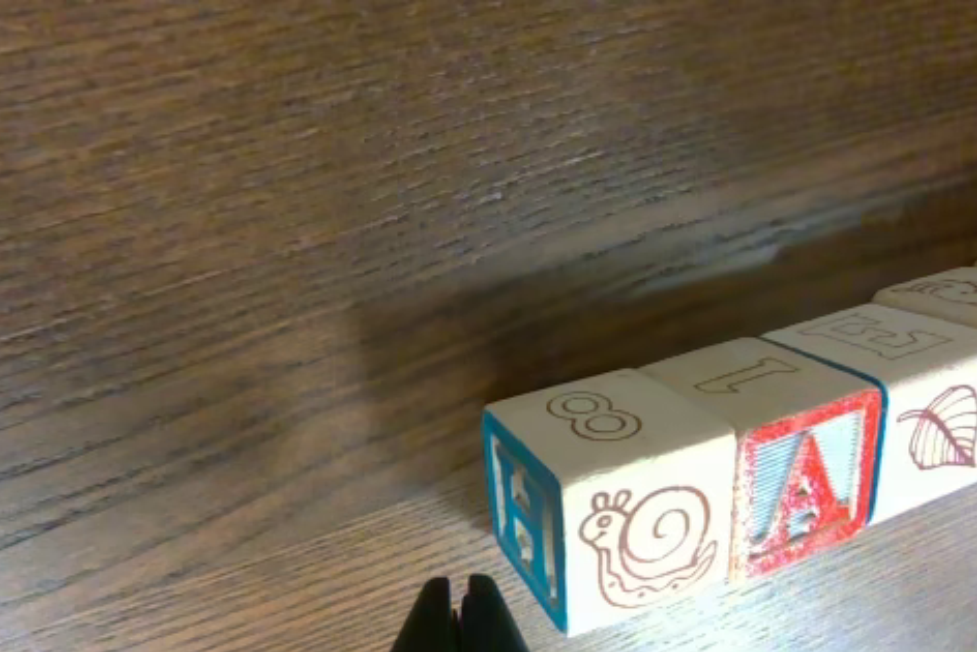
A guess about which side of the butterfly drawing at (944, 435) the beige cube at (609, 454) is on turned out incorrect. Which side was guessed, right or left?
=> Right.
Which way could the butterfly drawing slide in the image and risk hitting the beige cube at (609, 454), right or left?
=> Left.
